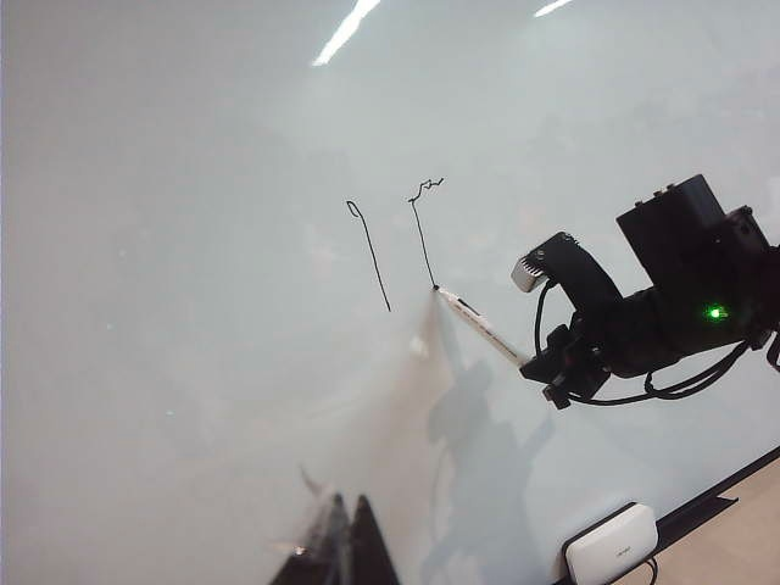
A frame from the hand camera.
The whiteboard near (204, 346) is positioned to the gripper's left.
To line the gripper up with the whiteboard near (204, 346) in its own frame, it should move 17.0 cm left and 20.2 cm down.
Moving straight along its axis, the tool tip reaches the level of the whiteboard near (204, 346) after 34.4 cm.
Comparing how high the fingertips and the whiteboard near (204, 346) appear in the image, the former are lower.
